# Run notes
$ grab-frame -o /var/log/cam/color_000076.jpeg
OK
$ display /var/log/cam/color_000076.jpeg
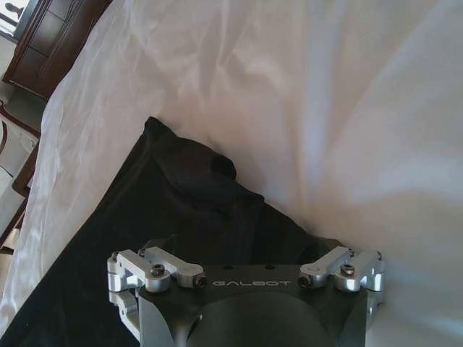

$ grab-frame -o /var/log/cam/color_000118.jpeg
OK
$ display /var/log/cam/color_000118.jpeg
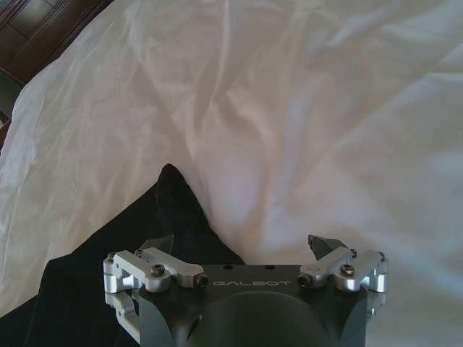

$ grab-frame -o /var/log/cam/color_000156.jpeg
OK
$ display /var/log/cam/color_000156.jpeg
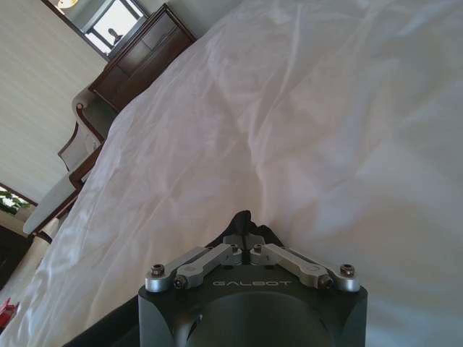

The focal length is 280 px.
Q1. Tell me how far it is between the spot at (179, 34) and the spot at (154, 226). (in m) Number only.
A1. 2.734

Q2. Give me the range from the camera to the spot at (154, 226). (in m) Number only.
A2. 0.423

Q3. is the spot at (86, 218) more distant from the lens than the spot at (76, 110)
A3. No.

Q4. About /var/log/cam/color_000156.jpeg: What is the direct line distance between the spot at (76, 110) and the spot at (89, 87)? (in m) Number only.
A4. 0.319

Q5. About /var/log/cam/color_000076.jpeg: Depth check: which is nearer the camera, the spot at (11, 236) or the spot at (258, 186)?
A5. spot at (258, 186)

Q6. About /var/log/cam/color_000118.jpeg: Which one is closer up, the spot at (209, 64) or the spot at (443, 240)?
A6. spot at (443, 240)

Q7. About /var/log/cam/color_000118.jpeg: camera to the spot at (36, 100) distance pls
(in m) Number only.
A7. 1.021

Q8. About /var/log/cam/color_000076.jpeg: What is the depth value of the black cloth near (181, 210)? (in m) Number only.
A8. 0.273

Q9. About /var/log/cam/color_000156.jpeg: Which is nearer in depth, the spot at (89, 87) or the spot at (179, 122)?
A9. spot at (179, 122)

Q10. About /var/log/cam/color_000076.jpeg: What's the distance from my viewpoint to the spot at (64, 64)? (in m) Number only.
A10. 2.556

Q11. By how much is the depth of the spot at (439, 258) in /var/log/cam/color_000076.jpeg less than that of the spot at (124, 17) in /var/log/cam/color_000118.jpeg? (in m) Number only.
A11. 0.799

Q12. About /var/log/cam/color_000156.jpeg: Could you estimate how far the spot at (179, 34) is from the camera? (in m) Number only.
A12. 2.721

